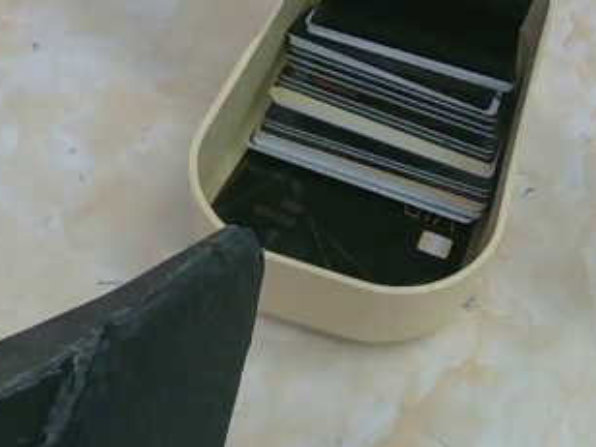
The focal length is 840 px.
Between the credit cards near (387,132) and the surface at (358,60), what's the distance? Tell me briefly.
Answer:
About 3.5 centimeters, straight-line.
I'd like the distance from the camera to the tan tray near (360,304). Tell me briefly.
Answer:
26.0 centimeters, roughly.
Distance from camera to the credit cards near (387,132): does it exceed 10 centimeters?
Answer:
yes
